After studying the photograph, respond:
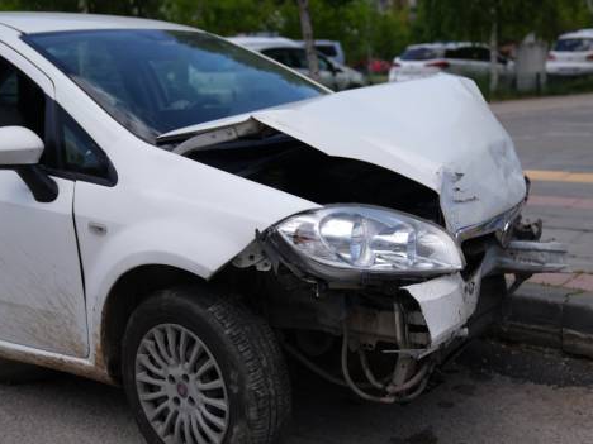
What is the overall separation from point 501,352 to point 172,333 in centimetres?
210

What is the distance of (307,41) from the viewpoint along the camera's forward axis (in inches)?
760

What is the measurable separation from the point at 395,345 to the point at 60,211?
4.42ft

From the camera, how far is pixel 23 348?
395 cm

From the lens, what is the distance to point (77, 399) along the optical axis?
435cm

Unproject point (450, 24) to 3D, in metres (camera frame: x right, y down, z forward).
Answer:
(4.08, -5.24, 25.65)

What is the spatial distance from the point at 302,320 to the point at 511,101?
70.4ft

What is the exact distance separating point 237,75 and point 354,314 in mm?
1751

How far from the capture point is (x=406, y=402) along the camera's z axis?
12.4 feet

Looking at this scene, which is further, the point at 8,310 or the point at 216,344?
the point at 8,310

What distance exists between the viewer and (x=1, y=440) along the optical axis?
3.91 meters

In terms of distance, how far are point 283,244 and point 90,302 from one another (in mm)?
907

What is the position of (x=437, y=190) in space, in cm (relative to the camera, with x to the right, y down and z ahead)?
(49, -11, 336)

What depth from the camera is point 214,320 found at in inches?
129

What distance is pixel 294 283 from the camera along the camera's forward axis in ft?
10.9

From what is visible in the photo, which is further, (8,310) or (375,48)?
(375,48)

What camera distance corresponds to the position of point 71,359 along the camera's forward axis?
3.81 meters

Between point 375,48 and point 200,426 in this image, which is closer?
point 200,426

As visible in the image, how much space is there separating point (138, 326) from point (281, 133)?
2.88 feet

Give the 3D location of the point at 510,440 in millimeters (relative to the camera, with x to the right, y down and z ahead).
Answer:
(840, 862, 3799)

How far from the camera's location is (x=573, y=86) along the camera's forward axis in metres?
26.2

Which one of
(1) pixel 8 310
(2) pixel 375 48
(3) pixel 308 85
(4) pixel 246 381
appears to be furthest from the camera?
(2) pixel 375 48

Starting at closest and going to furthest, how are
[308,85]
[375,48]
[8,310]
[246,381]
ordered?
1. [246,381]
2. [8,310]
3. [308,85]
4. [375,48]
